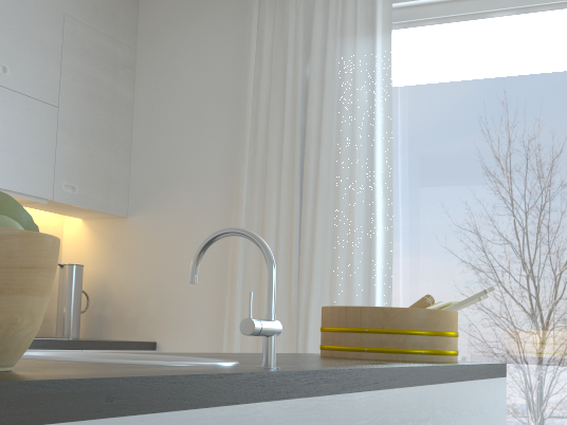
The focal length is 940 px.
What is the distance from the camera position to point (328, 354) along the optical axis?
101 inches

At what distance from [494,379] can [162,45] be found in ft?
8.72

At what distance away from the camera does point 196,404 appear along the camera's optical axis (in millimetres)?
1077

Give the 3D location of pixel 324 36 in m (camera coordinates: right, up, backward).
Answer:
(0.18, 0.79, -4.22)

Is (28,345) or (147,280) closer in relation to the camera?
(28,345)

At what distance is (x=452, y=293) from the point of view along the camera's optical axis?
3.98 meters

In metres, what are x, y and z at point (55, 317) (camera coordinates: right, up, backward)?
(-1.15, -0.53, -4.64)

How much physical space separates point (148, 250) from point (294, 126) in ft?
3.12

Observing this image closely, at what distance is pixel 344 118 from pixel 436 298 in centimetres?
86

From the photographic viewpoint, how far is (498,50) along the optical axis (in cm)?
404

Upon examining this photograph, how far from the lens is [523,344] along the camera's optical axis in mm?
3843

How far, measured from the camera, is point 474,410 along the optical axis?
2373 millimetres

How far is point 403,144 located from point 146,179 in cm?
126

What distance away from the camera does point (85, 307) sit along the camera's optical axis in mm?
4601

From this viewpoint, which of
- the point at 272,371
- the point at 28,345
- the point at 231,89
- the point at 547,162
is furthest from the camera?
the point at 231,89

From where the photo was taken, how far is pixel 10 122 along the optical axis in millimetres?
3775

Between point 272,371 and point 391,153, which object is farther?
point 391,153

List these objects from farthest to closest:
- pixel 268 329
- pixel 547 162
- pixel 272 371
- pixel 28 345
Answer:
pixel 547 162 > pixel 268 329 > pixel 272 371 > pixel 28 345

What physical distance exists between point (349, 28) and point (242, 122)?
25.0 inches

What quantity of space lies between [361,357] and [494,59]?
199 cm

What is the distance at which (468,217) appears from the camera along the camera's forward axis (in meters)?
4.00

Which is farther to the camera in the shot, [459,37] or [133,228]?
[133,228]

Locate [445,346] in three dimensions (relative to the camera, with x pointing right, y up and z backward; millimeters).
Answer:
(427, -354, -2524)
